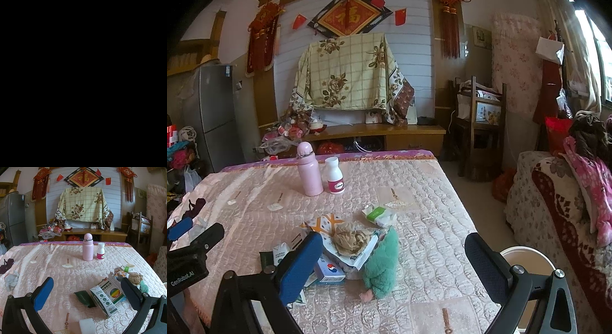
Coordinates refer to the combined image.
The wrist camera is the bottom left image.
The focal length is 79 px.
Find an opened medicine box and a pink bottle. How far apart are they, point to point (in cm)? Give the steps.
Opened medicine box: pixel (114, 293), depth ≈ 22.6 cm
Pink bottle: pixel (87, 247), depth ≈ 44.5 cm
Offset across the image ≈ 18.8 cm
Depth offset = 44.5 - 22.6 = 21.9 cm
Total distance = √(offset across the image² + depth offset²) = √(18.8² + 21.9²) = 28.9 cm
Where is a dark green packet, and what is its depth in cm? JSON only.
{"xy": [85, 298], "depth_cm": 23.7}
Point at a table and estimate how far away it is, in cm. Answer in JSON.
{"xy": [61, 252], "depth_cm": 59.1}
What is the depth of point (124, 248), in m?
0.663
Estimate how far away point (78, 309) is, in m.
0.221
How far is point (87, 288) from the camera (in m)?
0.306
